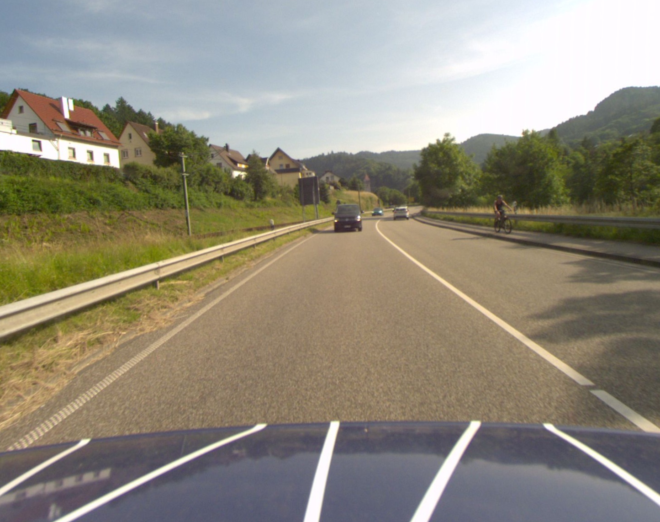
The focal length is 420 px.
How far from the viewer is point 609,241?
1312cm

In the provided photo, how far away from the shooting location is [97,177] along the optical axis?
3737 cm

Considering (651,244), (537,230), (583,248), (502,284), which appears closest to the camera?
(502,284)

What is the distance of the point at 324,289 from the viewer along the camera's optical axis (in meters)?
8.93

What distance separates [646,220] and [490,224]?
8620 millimetres

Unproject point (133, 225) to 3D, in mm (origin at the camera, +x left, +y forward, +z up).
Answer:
(16373, 34652, 3072)

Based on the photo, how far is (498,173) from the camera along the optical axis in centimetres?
6957

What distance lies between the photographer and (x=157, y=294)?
7685 millimetres

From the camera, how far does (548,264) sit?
35.9 feet

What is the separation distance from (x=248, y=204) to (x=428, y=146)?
2788 centimetres

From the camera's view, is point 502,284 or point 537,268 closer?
point 502,284

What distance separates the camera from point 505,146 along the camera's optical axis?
2569 inches

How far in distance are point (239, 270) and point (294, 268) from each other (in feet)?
5.38

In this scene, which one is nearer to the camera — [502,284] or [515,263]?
[502,284]

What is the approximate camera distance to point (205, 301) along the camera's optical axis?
822 centimetres

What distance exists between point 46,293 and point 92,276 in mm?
1229

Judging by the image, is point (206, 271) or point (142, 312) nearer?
point (142, 312)

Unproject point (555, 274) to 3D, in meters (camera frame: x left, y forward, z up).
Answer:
(-5.04, 9.32, -0.28)

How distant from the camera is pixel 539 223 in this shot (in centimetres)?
1865

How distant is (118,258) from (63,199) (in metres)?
26.3

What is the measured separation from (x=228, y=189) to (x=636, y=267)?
5172 centimetres

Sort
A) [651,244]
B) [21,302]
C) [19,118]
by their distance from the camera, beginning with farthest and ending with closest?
[19,118] → [651,244] → [21,302]

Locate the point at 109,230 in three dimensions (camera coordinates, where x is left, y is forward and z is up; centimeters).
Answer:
(1684, 3186, 244)
